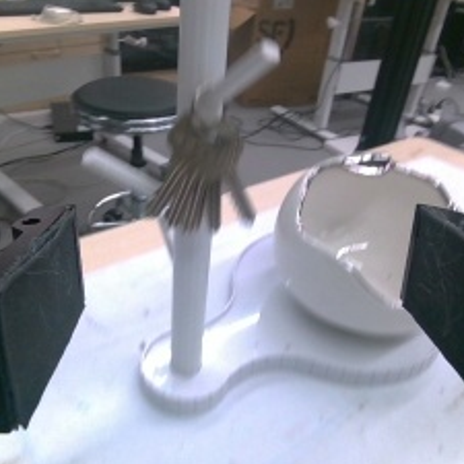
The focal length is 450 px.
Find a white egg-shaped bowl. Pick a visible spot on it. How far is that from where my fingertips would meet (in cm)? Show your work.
Where the fingertips would meet: at (242, 258), depth ≈ 11.4 cm
White egg-shaped bowl: at (345, 217), depth ≈ 37.1 cm
Forward = object depth - fingertip depth = 37.1 - 11.4 = 25.7 cm
Right of the fingertips ≈ 10.7 cm
Down from the fingertips ≈ -1.7 cm
Distance = √(forward² + right² + down²) = √(25.7² + 10.7² + (-1.7)²) = 27.9 cm
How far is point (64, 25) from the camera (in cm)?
121.9
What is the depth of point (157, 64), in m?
2.662
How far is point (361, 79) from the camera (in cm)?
229.3
